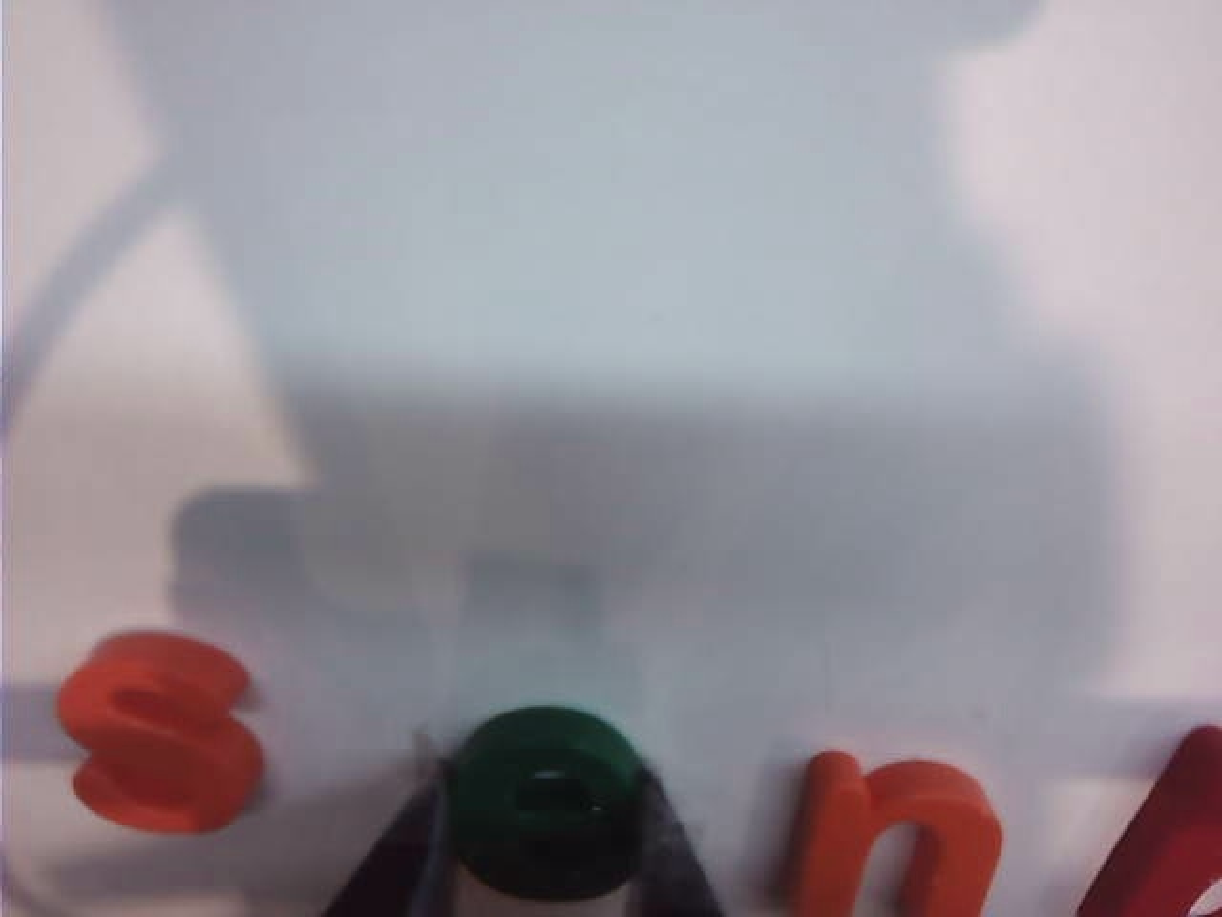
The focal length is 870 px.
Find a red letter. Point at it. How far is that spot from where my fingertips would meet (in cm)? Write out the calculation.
Where the fingertips would meet: pixel (540, 794), depth: about 9.6 cm
Red letter: pixel (176, 765), depth: about 9.7 cm
Forward = object depth - fingertip depth = 9.7 - 9.6 = 0.1 cm
Right of the fingertips: about -4.1 cm
Down from the fingertips: about -0.3 cm
Total distance = sqrt(forward^2 + right^2 + down^2) = sqrt(0.1^2 + (-4.1)^2 + (-0.3)^2) = 4.1 cm
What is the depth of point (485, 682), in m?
0.099
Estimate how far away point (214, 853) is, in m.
0.109
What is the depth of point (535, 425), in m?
0.088
